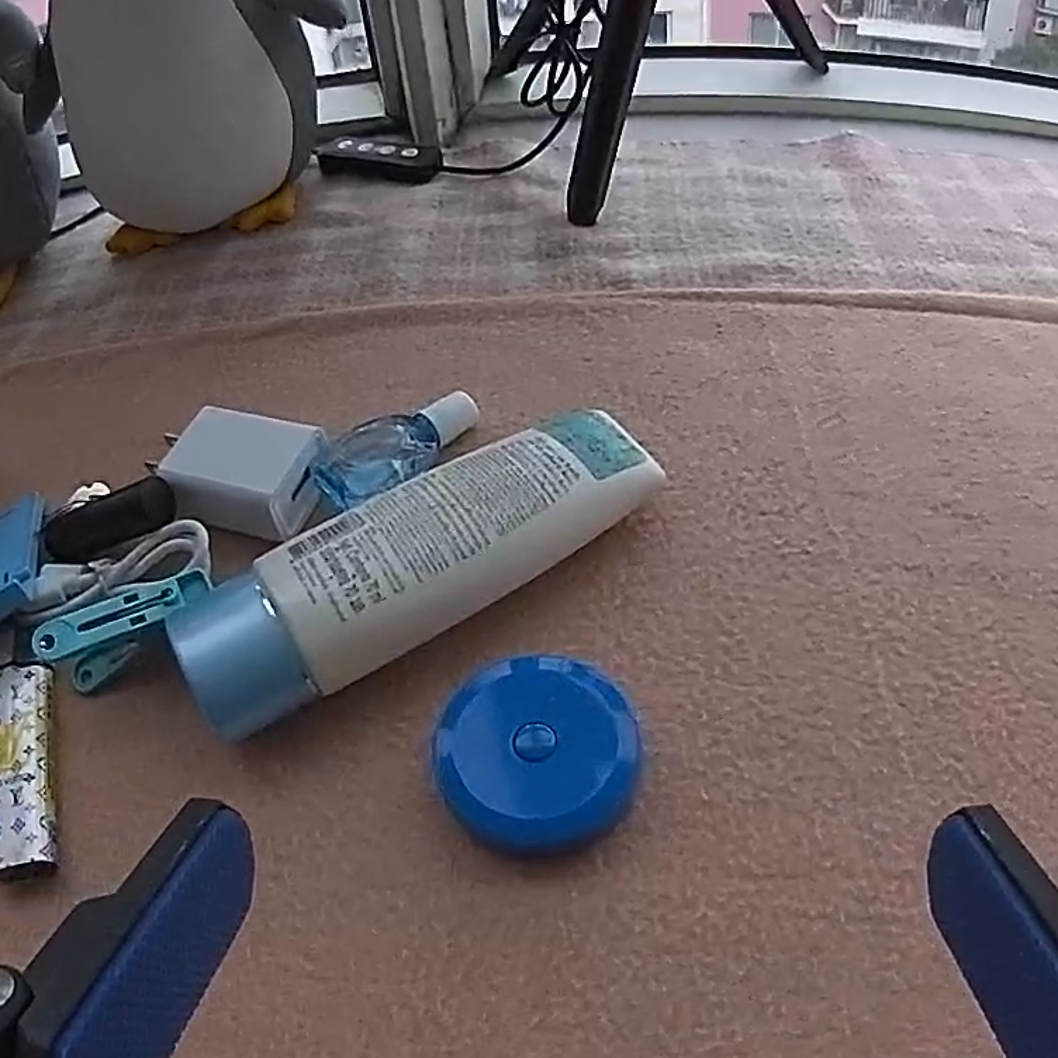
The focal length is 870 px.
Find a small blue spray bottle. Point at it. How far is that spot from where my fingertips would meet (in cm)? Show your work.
Where the fingertips would meet: at (593, 800), depth ≈ 12.9 cm
Small blue spray bottle: at (390, 448), depth ≈ 26.0 cm
Forward = object depth - fingertip depth = 26.0 - 12.9 = 13.1 cm
Right of the fingertips ≈ -6.1 cm
Down from the fingertips ≈ -7.1 cm
Straight-line distance = √(forward² + right² + down²) = √(13.1² + (-6.1)² + (-7.1)²) = 16.1 cm
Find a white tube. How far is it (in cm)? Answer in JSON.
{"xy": [352, 594], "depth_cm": 21.0}
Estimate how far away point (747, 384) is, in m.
0.289
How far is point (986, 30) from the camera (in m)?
0.408
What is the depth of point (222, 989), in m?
0.176
